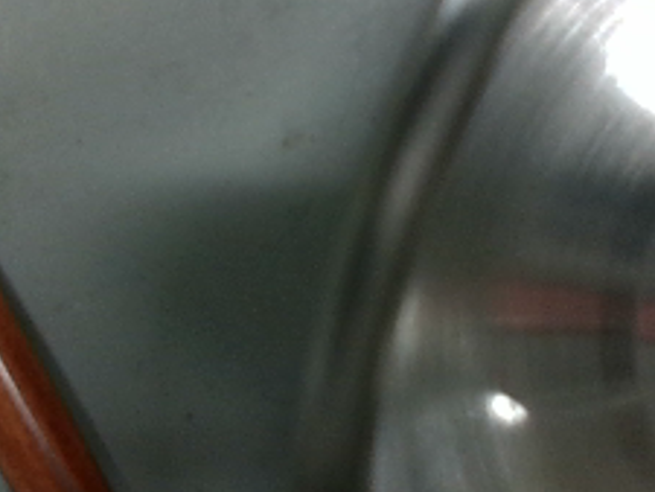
How far is the spot at pixel 324,39 from me, looking through this camera (inches)? Leave out the unit.
3.7
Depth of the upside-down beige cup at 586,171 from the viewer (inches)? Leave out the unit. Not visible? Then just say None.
None
Point to a small shiny steel bowl. Not visible? Then just say None.
583,251
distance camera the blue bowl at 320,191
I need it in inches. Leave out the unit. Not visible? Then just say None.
None
